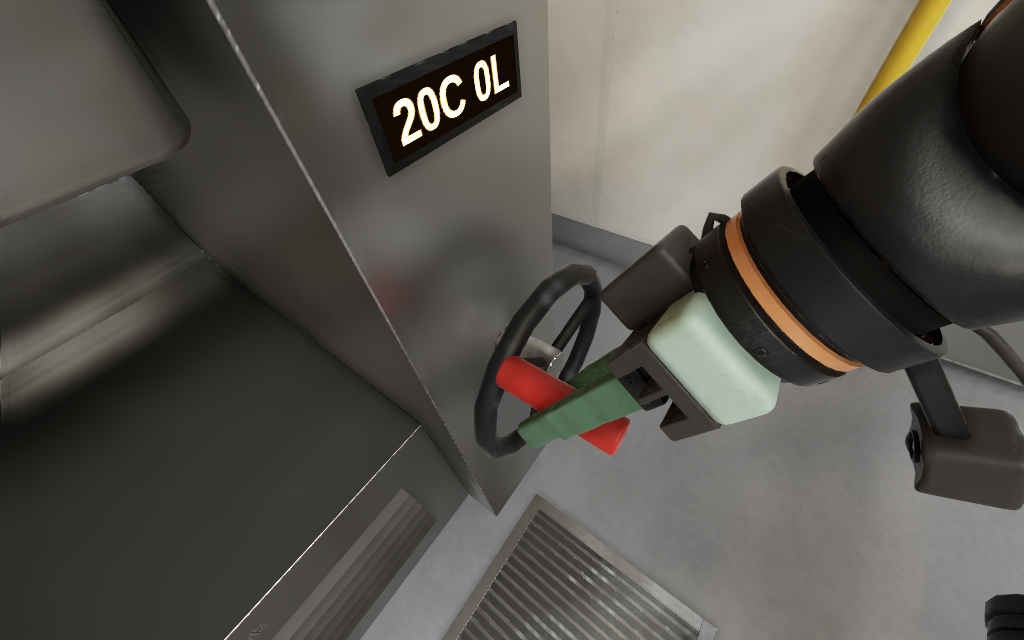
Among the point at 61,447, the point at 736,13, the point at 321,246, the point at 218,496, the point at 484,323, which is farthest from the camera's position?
the point at 736,13

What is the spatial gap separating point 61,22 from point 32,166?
4.6 cm

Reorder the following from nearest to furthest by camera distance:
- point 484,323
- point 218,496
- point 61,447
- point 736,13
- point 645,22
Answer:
point 484,323 < point 218,496 < point 61,447 < point 736,13 < point 645,22

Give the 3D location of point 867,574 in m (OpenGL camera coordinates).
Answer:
(0.579, -0.415, -0.593)

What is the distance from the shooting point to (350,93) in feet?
0.485

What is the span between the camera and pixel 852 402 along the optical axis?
77.7 cm

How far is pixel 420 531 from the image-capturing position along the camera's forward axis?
510 millimetres

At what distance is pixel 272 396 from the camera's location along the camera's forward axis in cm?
45.2

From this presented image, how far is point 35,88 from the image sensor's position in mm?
111

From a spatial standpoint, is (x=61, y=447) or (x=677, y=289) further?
(x=61, y=447)

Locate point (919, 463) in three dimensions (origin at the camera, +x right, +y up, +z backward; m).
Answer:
(0.142, -0.050, -0.127)

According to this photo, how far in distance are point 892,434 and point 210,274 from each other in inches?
52.05

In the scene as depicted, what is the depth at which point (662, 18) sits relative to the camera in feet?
2.186

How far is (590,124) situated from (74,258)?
3.199 feet

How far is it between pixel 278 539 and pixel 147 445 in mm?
227

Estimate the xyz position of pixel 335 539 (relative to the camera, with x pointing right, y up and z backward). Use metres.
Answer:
(-0.177, -0.220, -0.366)

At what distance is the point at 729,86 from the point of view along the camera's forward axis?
672mm

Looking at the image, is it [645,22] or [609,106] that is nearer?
[645,22]

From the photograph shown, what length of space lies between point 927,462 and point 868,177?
10.1cm

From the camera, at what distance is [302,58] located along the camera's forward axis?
130mm

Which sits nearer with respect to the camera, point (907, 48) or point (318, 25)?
point (318, 25)

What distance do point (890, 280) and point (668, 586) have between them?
71.2 cm

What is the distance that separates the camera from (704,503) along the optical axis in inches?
26.85
